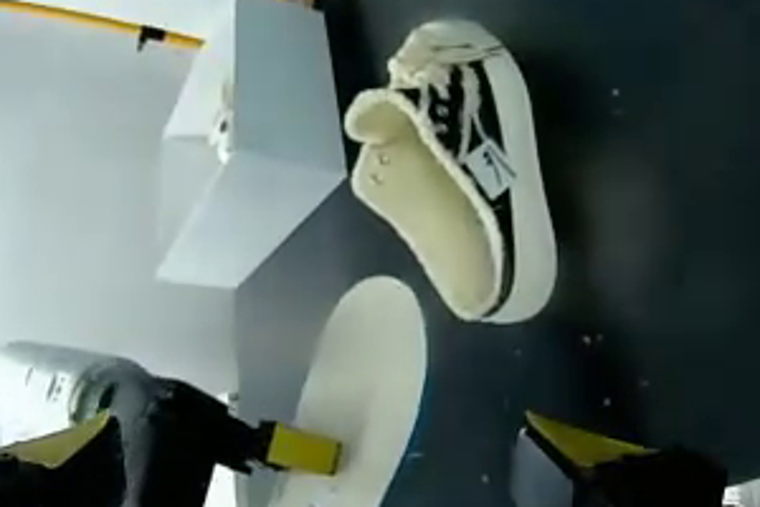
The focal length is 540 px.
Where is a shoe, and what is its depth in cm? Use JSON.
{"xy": [459, 173], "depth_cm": 32.6}
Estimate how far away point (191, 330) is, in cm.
172.5
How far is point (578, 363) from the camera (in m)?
0.311
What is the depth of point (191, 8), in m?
2.121
